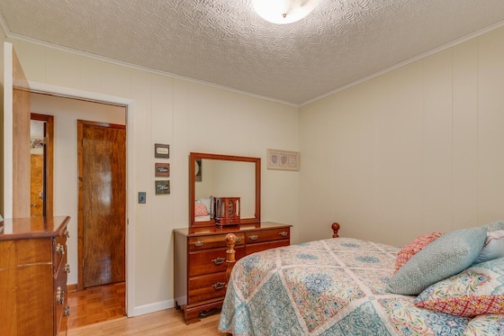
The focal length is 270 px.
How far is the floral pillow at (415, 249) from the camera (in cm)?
162.1
